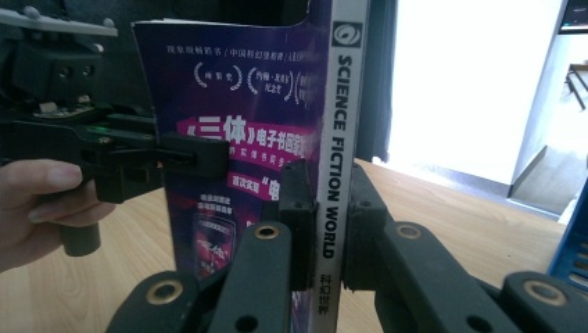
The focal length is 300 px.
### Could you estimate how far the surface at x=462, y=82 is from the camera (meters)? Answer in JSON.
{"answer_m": 1.573}

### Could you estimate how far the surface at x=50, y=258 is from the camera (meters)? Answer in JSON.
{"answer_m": 0.384}

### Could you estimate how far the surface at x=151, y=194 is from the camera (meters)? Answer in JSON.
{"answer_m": 0.531}

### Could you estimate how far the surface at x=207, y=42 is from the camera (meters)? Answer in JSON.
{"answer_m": 0.159}

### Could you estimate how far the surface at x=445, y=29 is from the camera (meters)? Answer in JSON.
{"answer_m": 1.554}

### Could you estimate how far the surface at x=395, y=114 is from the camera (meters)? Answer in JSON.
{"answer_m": 1.911}

